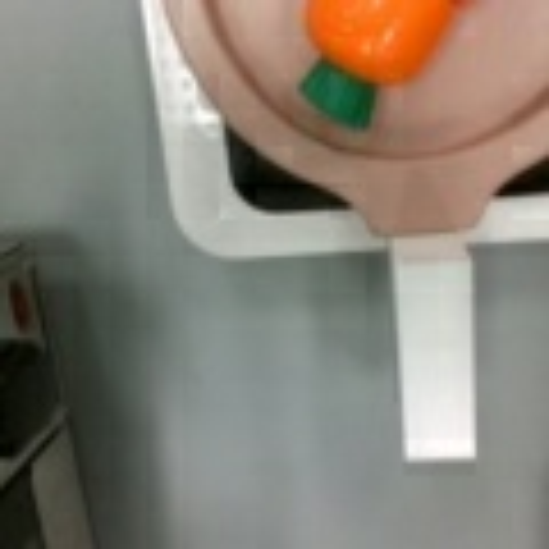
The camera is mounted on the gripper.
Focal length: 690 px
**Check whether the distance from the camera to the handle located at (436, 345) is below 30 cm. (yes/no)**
Yes.

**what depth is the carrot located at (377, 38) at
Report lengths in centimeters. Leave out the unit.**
15.8

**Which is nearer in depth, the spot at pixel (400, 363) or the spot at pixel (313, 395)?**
spot at pixel (400, 363)

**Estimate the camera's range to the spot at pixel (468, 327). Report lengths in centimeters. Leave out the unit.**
18.0

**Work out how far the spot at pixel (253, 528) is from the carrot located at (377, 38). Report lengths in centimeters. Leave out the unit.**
21.4

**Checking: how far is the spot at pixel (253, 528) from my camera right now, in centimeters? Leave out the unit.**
29.9

